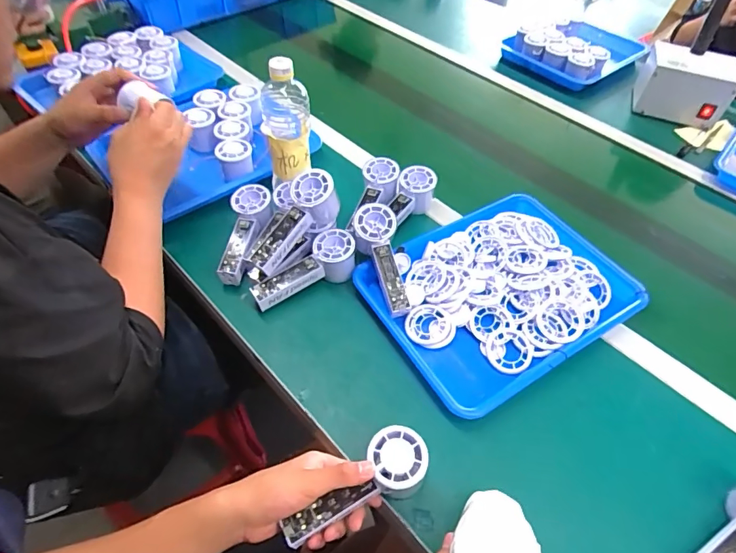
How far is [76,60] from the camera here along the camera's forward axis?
34.38 inches

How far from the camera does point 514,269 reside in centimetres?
64.0

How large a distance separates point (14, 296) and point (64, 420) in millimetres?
226

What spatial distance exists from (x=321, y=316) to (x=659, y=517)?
43.7cm

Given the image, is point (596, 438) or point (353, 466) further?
point (596, 438)

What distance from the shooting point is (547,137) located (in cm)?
114.3

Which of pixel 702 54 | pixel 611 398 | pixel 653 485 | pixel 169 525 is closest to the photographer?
pixel 169 525

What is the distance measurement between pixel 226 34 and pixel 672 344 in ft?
3.815

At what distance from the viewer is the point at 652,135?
3.250 ft

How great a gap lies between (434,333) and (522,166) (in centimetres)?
43.9

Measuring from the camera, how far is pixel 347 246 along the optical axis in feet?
1.985

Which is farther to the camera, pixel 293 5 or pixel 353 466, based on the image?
pixel 293 5

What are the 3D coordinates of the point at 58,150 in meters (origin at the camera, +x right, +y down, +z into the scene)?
(-0.459, -0.187, 0.669)

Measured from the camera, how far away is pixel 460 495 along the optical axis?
1.557 feet

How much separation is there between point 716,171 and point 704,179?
2.3 cm

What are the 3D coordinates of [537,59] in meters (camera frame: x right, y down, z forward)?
(0.387, -0.494, 1.027)

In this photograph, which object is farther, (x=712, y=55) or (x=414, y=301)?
(x=712, y=55)

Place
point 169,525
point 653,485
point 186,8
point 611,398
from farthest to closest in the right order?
point 186,8
point 611,398
point 653,485
point 169,525

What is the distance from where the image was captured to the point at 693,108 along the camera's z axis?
0.927 metres

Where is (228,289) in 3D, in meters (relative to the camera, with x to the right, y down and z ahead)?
(-0.192, 0.018, 0.620)

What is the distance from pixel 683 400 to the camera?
0.543m

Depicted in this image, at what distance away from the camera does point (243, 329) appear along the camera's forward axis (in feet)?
1.895

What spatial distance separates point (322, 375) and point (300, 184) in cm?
24.9
